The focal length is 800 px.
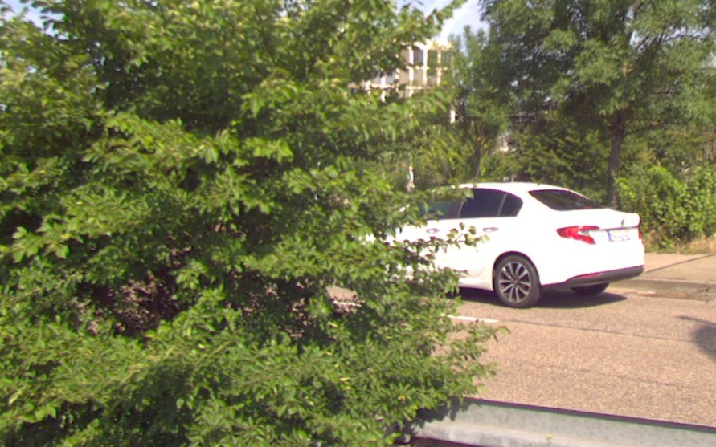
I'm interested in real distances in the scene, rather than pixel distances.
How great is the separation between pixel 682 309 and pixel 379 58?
647cm

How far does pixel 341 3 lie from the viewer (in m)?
3.62

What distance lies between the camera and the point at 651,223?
325 inches

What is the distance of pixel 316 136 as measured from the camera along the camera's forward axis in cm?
358

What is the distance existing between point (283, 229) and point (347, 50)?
2.85ft

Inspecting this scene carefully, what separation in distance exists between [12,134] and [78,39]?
1.66ft

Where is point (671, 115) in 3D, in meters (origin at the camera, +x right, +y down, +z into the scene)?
(5.95, -2.00, 14.67)

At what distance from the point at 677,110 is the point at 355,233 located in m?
12.9

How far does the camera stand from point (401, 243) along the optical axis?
394 centimetres

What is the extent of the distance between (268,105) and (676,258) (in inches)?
234

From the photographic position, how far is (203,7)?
3236 millimetres

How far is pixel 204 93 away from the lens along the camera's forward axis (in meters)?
3.75

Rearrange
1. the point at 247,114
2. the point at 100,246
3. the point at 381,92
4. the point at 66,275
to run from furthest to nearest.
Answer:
the point at 66,275 → the point at 100,246 → the point at 247,114 → the point at 381,92

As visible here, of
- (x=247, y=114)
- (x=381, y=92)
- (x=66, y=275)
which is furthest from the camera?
(x=66, y=275)

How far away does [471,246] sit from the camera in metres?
4.13

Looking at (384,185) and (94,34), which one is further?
(94,34)

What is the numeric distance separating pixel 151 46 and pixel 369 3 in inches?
41.7

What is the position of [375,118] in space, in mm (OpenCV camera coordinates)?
(75, -425, 3316)

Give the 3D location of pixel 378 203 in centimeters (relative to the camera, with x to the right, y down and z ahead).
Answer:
(10, -10, 389)

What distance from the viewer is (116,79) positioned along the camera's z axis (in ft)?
11.8

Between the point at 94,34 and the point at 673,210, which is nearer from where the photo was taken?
the point at 94,34

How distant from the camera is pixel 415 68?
4.10 meters

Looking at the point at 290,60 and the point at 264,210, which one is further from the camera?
the point at 290,60
